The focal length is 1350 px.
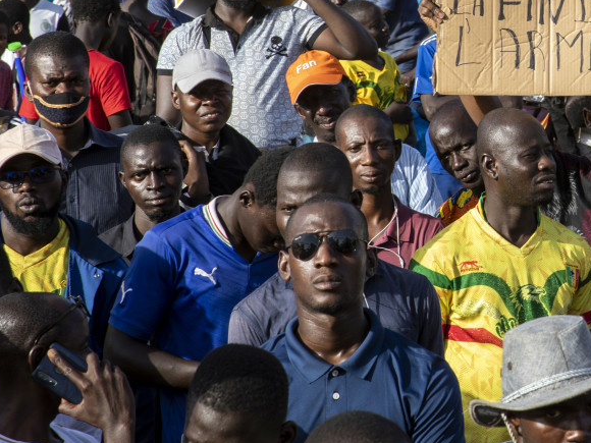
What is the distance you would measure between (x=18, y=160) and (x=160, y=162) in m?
0.50

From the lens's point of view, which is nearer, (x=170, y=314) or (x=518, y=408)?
(x=518, y=408)

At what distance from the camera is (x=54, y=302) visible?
3682 millimetres

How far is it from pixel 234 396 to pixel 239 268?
1.16 meters

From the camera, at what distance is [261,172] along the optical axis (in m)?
4.34

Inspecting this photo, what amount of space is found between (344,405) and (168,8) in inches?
215

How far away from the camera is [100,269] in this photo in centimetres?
454

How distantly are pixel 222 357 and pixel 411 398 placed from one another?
0.52 metres

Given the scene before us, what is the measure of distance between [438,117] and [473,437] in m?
1.82

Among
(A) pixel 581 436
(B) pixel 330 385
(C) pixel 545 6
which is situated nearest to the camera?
(A) pixel 581 436

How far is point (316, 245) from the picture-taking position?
3571 millimetres

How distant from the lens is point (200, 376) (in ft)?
10.5

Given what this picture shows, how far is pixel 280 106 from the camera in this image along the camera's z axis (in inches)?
242

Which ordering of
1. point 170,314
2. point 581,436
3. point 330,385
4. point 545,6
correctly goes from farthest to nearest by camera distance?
point 545,6
point 170,314
point 330,385
point 581,436

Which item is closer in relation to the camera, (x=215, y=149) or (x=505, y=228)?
(x=505, y=228)

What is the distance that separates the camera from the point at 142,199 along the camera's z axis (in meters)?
4.92

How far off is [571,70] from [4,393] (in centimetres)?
249

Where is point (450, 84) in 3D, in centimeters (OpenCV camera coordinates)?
(59, -52, 505)

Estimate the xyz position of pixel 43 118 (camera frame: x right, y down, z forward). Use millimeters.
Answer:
(-1016, -417, 5536)

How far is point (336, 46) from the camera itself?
6047mm

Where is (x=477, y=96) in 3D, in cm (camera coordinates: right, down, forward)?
(72, -50, 534)

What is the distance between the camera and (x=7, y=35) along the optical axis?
24.8 ft
